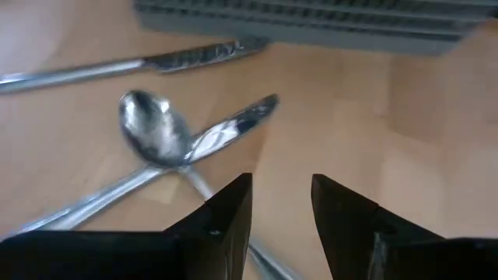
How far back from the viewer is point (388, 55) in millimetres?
246

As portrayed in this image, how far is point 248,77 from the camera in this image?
21.5 centimetres

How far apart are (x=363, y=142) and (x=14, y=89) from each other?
0.878 ft

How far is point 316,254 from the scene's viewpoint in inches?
6.27

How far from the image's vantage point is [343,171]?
7.35 inches

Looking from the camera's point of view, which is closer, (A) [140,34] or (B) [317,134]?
(B) [317,134]

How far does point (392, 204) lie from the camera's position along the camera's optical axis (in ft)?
0.588

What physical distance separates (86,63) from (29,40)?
0.177 ft

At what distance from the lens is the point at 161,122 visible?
161 millimetres

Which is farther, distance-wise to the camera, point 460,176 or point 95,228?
point 460,176

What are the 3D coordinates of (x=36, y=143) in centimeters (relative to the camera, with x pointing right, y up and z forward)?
(-14.7, -0.1, 17.0)

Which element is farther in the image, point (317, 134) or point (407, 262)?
point (317, 134)

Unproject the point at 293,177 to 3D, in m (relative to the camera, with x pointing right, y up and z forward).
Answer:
(0.030, -0.025, 0.180)

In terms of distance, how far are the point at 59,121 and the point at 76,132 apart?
1.5 centimetres

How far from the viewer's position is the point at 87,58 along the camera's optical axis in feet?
0.674

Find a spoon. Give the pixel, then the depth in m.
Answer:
(151, 135), 0.158 m

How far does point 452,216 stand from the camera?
0.592 feet

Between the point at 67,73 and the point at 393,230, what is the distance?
0.236 m
